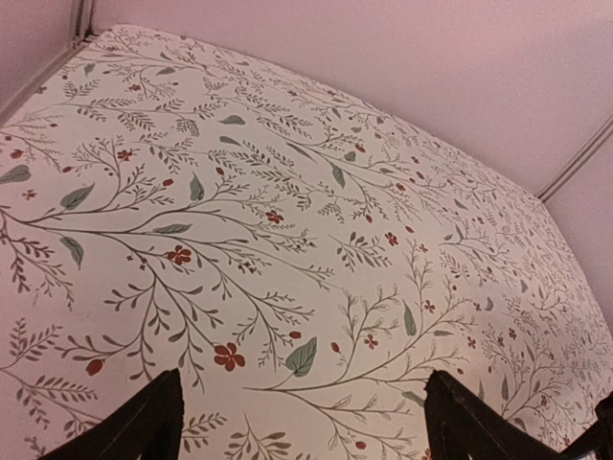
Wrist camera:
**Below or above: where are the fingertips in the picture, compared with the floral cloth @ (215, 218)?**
In the picture, the fingertips are below the floral cloth @ (215, 218).

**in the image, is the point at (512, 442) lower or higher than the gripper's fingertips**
In the image, the point at (512, 442) appears lower than the gripper's fingertips.

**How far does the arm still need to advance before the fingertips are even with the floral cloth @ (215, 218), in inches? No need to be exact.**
Approx. 6 inches.

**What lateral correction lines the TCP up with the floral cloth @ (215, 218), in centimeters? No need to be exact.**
Just about 7 centimeters left.

